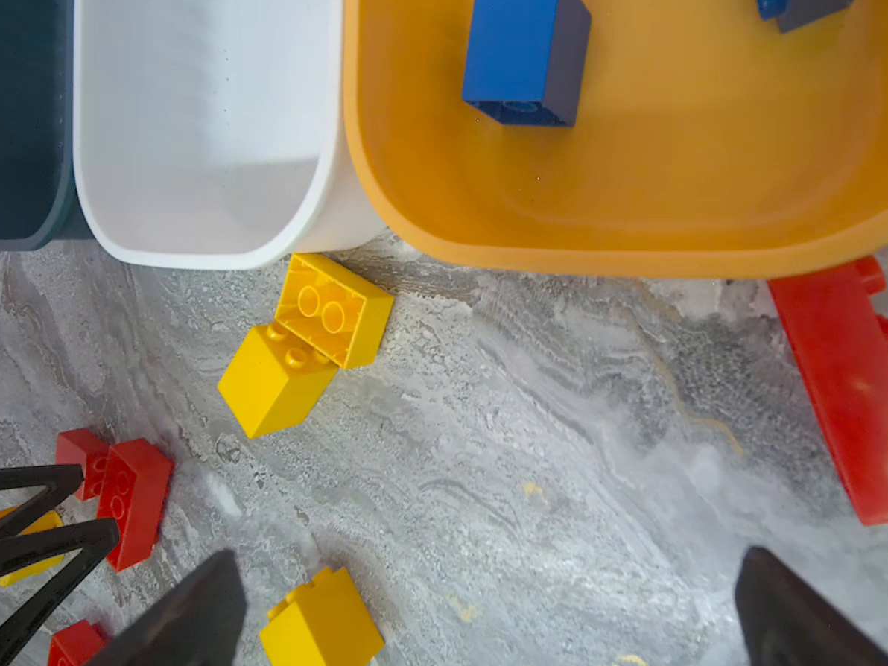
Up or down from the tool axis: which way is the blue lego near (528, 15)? up
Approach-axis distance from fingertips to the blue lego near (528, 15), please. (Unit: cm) about 12.1 centimetres
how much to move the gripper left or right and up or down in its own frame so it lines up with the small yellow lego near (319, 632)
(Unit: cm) 7.1 centimetres left / 13.6 centimetres down
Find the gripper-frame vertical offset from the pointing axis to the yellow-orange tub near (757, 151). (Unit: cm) 5.2 centimetres up
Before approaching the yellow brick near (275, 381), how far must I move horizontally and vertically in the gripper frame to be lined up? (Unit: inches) 3.6 inches left / 1.8 inches down
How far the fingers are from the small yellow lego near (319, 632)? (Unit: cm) about 16.9 centimetres
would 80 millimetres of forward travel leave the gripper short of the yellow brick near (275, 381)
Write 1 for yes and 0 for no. 1
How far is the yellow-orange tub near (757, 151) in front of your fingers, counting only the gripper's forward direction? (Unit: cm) about 10.1 centimetres
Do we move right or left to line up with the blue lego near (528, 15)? right
